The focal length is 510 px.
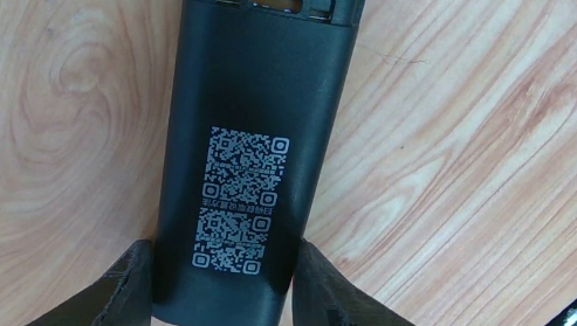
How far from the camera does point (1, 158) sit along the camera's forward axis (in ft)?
0.424

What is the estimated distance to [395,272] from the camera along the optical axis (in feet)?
0.524

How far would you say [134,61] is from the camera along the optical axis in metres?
0.123

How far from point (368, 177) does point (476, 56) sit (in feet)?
0.133

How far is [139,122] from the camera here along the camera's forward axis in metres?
0.130

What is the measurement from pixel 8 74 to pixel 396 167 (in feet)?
0.344

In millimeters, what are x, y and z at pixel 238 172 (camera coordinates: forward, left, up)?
(121, 12, -2)

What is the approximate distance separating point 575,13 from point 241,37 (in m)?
0.082

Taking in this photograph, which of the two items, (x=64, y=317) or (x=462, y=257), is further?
(x=462, y=257)

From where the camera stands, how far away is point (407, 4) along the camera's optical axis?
12.6 cm

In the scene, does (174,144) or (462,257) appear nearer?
(174,144)

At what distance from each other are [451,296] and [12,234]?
13.7 centimetres

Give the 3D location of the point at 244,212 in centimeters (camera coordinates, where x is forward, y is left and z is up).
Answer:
(12.5, 1.1, -1.2)

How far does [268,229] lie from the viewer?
0.420 feet

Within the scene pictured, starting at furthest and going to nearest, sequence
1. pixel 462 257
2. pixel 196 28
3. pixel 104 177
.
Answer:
1. pixel 462 257
2. pixel 104 177
3. pixel 196 28

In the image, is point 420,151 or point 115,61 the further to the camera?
point 420,151

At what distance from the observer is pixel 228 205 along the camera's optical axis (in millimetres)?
124

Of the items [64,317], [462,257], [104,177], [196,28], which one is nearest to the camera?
[64,317]

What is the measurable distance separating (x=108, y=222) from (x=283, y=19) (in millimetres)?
77

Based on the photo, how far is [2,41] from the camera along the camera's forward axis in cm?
11.7

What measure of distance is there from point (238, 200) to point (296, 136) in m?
0.021

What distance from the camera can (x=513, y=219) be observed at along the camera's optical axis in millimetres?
156

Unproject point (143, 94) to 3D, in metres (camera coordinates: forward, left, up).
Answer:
(0.127, 0.037, 0.018)
